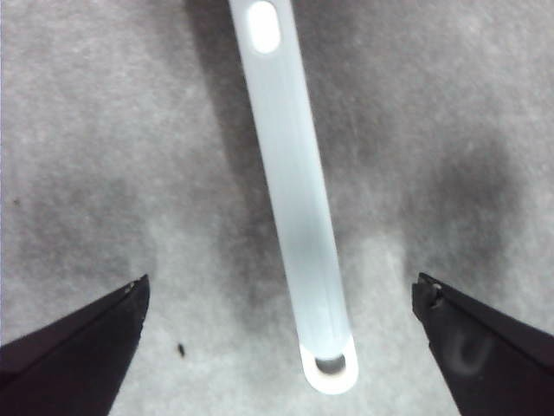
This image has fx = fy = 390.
Robot, how far are your fingertips from the cup brush at x=294, y=209? No need to be exact. -> Around 0.03 m to the cup brush at x=294, y=209.
